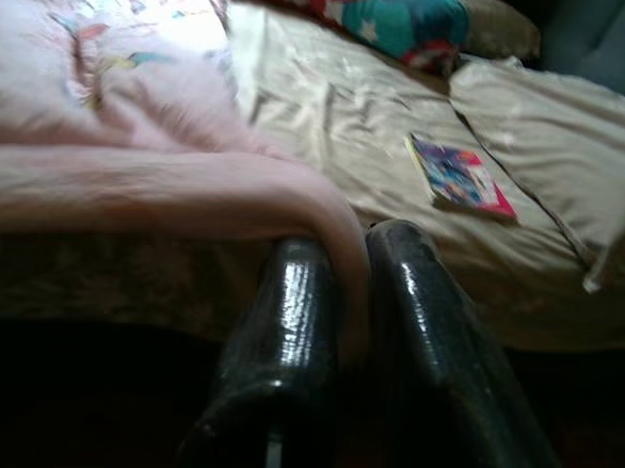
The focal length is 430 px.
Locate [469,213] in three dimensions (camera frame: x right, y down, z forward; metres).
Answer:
(0.251, -0.033, 0.679)

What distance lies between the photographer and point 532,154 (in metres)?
0.790

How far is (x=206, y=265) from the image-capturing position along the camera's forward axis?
0.530 metres

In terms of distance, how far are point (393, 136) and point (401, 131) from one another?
0.140 feet

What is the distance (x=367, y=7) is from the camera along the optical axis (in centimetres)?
113.9

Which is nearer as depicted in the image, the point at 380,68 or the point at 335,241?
the point at 335,241

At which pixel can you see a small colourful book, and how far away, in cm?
(460, 177), 75.3 cm

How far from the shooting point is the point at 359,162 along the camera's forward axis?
2.331 ft

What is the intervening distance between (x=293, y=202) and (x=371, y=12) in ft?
4.008

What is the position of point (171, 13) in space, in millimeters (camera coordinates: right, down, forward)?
(-297, -463, 864)

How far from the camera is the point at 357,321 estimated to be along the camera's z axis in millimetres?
73

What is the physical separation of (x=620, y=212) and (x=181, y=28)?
0.823 metres

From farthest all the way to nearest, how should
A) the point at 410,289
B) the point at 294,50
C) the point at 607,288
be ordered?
the point at 294,50 > the point at 607,288 > the point at 410,289

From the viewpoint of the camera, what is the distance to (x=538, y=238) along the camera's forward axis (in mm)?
687

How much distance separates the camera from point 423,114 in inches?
38.70

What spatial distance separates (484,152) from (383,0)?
1.761 feet

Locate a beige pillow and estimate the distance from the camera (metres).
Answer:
[548,131], 0.825 metres

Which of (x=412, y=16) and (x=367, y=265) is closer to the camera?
(x=367, y=265)

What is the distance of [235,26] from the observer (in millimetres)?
1030
